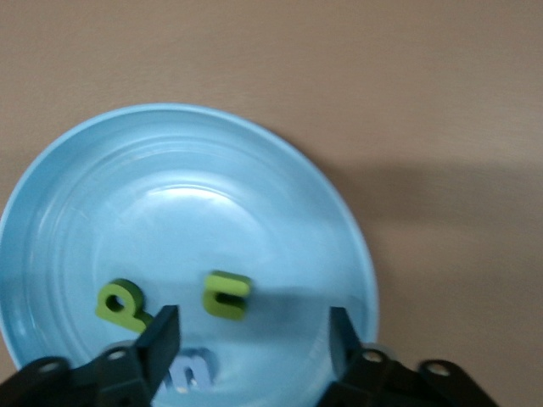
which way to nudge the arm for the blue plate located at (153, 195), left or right left
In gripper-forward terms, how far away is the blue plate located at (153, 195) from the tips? 2.1cm
